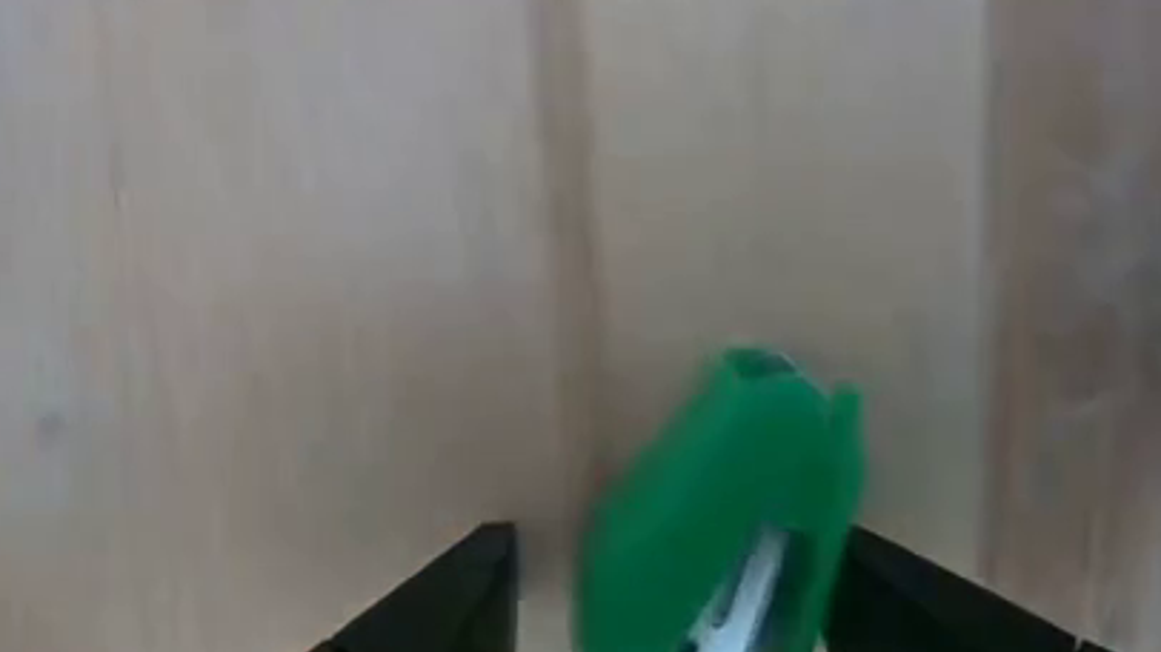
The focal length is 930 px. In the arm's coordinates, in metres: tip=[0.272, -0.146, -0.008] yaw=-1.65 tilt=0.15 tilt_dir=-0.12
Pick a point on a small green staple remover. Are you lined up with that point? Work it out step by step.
Small green staple remover: pixel (730, 481)
Spot straight below the gripper: (664, 554)
Error right in the picture ≈ 0.005 m
Error up in the picture ≈ 0.012 m
Picture right, in the arm's axes = (cos(yaw), sin(yaw)) = (cos(-1.65), sin(-1.65)) = (-0.079, -0.997)
Picture up, in the arm's axes = (-sin(yaw), cos(yaw)) = (0.997, -0.079)
Move = error right × picture right + error up × picture up = 0.005 × (-0.079, -0.997) + 0.012 × (0.997, -0.079) = (0.012, -0.006) m
New position = tip + move = (0.272, -0.146) + (0.012, -0.006) = (0.284, -0.152) m
Length of the move = √(0.012² + (-0.006)²) = 0.013 m
Lined up (within 0.02 m)? 0.013 < 0.02, so yes
